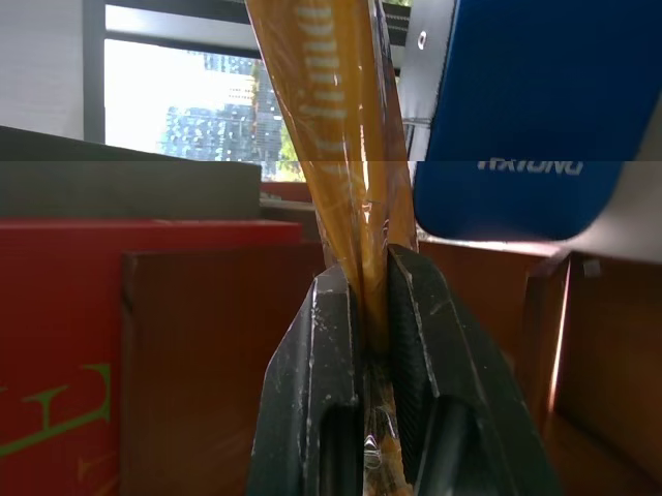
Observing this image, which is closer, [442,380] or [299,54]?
[442,380]

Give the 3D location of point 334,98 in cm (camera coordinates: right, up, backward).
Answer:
(0.1, 3.1, -8.4)

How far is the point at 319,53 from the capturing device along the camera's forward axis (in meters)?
0.083

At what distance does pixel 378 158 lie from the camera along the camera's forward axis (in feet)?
0.273

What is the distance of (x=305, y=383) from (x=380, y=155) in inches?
1.86

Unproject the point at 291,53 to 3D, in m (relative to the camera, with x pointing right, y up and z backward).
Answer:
(-0.008, 0.040, -0.083)

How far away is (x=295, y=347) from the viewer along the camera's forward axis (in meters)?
0.068

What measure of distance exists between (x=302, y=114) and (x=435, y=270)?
0.042 meters

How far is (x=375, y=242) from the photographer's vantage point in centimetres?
8.2

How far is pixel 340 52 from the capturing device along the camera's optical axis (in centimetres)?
8.2

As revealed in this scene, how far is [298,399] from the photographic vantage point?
0.060 meters

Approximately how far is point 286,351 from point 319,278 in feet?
0.059

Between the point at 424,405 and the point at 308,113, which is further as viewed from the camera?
the point at 308,113

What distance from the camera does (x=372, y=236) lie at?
0.269 ft

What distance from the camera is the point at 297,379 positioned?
0.206 ft

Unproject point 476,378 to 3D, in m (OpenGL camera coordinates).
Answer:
(0.022, -0.019, -0.060)

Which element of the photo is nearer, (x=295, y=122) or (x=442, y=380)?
(x=442, y=380)

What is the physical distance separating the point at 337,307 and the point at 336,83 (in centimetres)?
4.6

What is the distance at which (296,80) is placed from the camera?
8.4cm
